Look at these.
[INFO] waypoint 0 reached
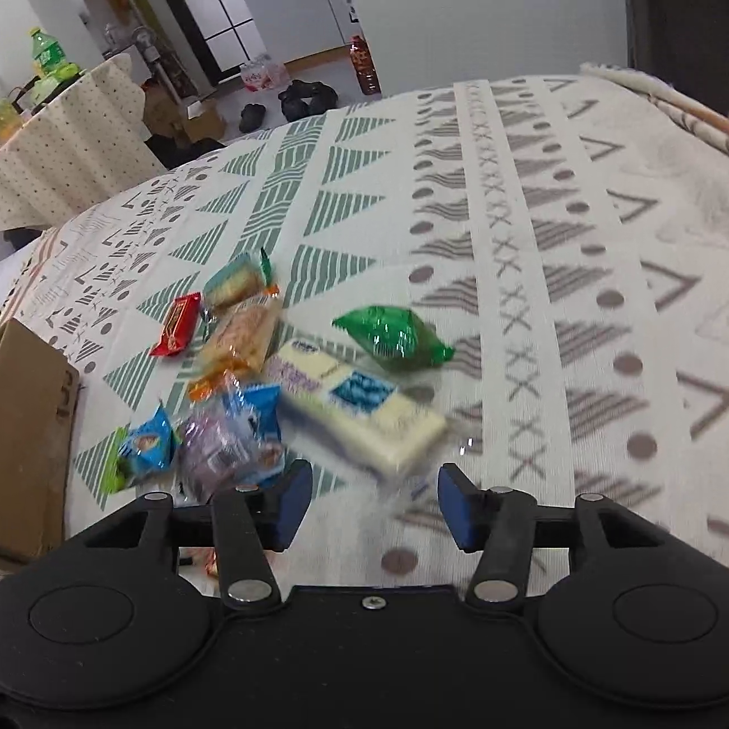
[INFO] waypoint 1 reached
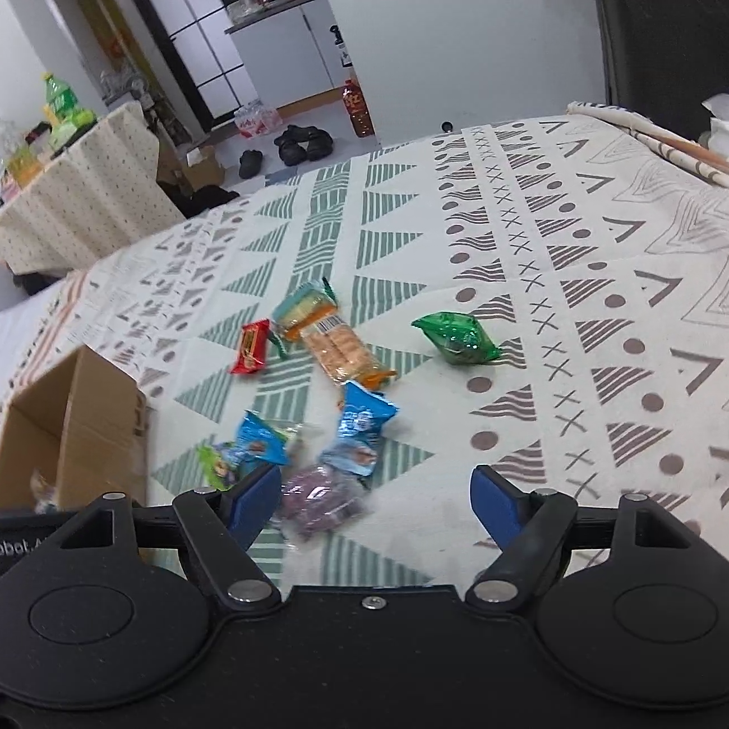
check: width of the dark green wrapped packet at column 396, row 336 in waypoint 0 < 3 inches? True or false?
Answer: True
